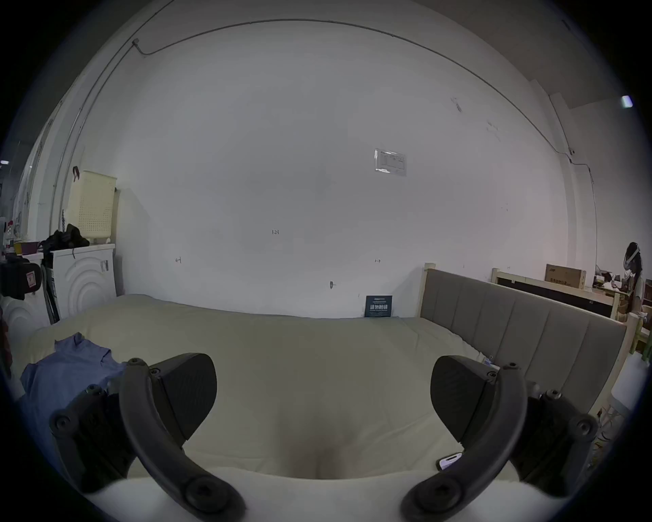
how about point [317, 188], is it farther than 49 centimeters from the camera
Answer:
Yep
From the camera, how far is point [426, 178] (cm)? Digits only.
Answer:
113.6
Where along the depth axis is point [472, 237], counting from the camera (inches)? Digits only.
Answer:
48.5
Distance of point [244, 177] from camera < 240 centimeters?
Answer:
Yep
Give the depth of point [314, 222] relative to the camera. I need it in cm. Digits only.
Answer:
108.2
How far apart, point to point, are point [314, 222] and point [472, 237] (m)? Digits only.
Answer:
1.235
